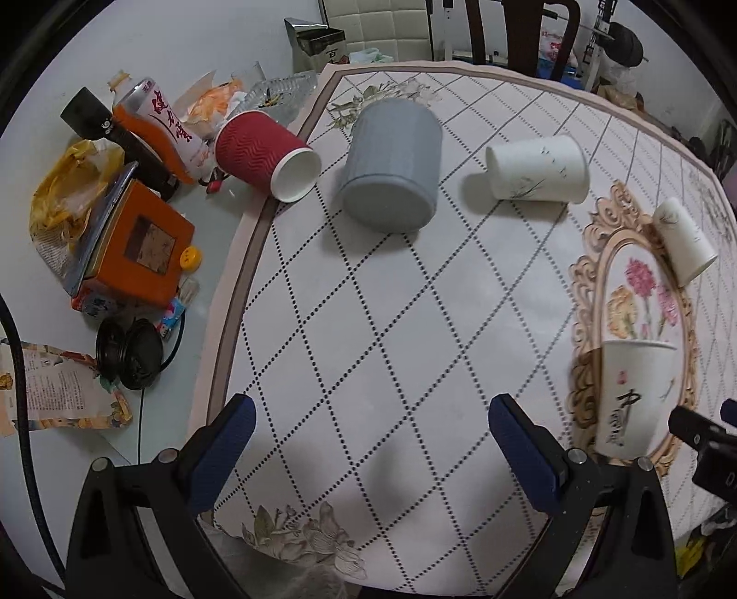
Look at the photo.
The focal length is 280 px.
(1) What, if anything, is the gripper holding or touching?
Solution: The gripper is not holding anything.
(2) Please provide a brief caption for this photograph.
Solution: Robot grippers above a patterned tabletop
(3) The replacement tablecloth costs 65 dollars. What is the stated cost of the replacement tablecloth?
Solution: 65 dollars
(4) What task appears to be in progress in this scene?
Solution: Picking up or arranging cups
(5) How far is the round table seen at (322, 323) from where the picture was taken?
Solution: 23.3 cm.
